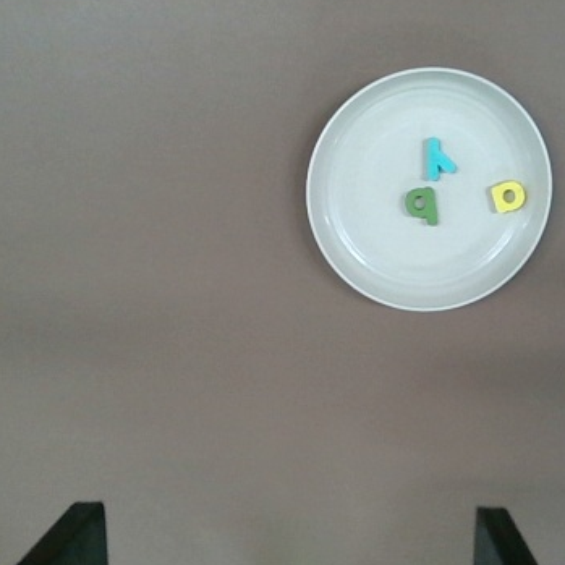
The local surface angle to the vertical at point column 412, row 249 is 89 deg.
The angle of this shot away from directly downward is 19 deg.
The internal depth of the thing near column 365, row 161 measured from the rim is 0.02 m.
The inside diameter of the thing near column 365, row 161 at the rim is 0.19 m.
